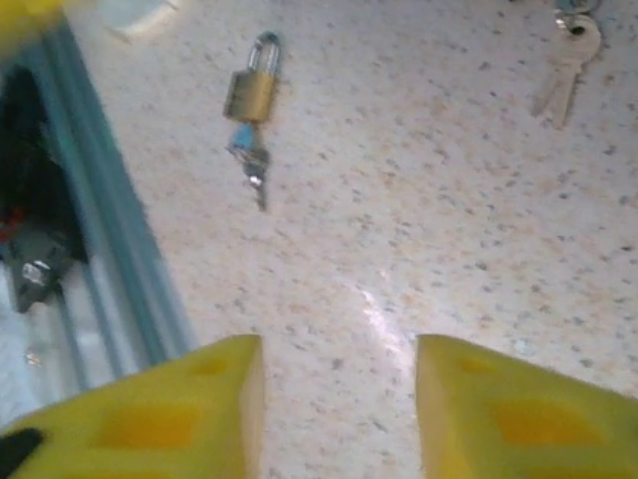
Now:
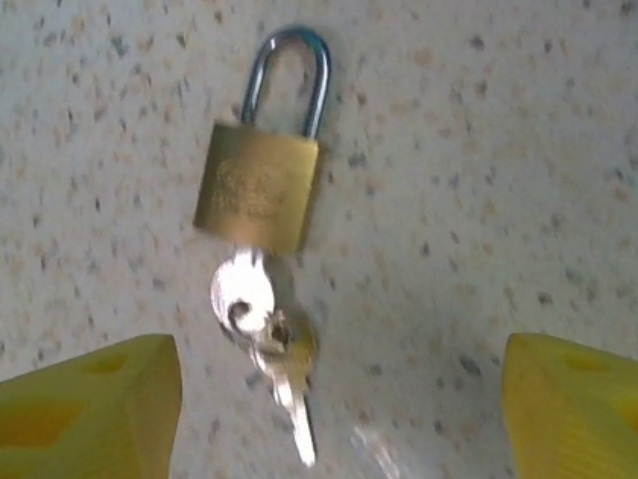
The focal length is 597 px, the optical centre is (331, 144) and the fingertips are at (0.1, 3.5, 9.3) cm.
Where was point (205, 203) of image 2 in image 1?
[229, 105]
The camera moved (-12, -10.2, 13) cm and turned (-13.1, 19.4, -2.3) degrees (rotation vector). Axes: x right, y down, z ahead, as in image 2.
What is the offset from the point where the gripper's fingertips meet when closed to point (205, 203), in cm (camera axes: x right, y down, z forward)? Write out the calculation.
Same point in image 1: (229, 105)
Lens distortion: small
With the camera's turn undone = (229, 105) rotated by (13.1, -19.4, 2.3) degrees = (-8, -62)
Disparity in y = -62 - 203 = -265 px
Pixels from centre = -62 - 144 = -206 px
Depth = (focal length * move down - pixels from centre * move ahead) / disparity = (597 * (-10.2) - (-206) * 13) / (-265) = (-6089.4 - (-2678)) / (-265) = -3411.4 / (-265) = 12.9 cm
Right of the camera = (x - centre x) * depth / focal length = (205 - 331) * 12.9 / 597 = -2.7 cm
Down from the camera = (y - centre y) * depth / focal length = (203 - 144) * 12.9 / 597 = 1.3 cm
From the fingertips = (right, down, depth) - fingertips = (-2.7, 1.3, 12.9) - (0.1, 3.5, 9.3) = (-2.8, -2.2, 3.6) cm
Between the fingers? no
